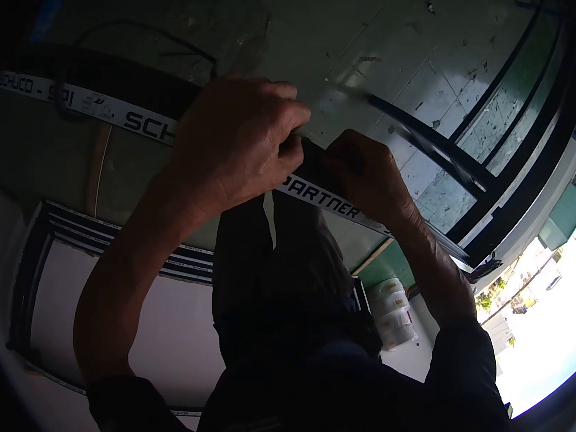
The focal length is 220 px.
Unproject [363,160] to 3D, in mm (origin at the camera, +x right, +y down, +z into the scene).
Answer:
(81, -60, 225)

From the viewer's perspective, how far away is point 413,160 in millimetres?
1309

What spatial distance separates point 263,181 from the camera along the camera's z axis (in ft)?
0.513

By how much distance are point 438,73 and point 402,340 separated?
253.4cm

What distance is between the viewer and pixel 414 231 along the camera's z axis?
0.220m

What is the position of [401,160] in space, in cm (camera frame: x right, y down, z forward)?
(74.1, -36.6, 129.1)

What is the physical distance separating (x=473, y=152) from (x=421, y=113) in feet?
2.732

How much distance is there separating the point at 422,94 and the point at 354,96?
1.526 feet

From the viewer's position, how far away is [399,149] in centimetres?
122.8

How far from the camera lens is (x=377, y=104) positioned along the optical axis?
38.83 inches

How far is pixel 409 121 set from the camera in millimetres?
821

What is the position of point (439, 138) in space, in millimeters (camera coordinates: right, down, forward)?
(565, -295, 654)

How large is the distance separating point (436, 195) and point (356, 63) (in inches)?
53.54

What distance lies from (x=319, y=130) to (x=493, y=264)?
5.328 metres

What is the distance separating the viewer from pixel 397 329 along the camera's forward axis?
6.470 feet

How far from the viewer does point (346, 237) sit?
1999mm

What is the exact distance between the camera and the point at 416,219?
0.218m
